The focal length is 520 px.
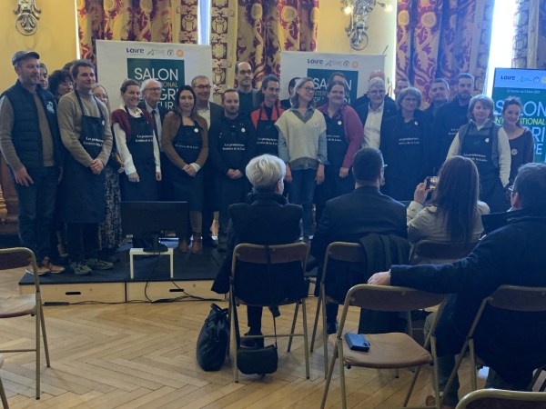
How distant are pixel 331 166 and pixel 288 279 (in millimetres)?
2224

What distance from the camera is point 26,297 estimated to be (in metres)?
2.66

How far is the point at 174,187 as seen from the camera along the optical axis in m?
4.63

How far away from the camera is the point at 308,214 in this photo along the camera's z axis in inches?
189

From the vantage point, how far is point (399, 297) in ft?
6.26

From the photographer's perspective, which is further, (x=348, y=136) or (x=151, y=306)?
(x=348, y=136)

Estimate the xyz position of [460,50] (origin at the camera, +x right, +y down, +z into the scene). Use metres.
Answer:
(2.35, -1.94, 6.55)

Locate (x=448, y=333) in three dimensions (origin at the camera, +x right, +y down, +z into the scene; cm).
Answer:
(70, 51, 207)

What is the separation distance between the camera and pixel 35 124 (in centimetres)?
377

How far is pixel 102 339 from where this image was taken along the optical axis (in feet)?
10.4

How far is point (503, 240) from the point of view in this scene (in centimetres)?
180

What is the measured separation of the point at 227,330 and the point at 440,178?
4.59ft

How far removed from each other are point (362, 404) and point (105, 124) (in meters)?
2.86

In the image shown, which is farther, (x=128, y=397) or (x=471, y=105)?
(x=471, y=105)

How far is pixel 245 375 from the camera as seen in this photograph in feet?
9.00

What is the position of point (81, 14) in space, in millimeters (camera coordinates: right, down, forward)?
(-2080, -2070, 5652)

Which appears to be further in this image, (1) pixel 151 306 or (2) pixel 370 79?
(2) pixel 370 79

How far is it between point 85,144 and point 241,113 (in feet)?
4.58

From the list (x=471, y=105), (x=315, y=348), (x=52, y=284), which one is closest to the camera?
(x=315, y=348)

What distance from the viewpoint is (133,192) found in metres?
4.44

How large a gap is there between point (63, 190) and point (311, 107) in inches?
87.3

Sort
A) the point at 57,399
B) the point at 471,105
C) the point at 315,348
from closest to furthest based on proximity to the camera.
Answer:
the point at 57,399
the point at 315,348
the point at 471,105

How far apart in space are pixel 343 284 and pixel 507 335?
966 millimetres
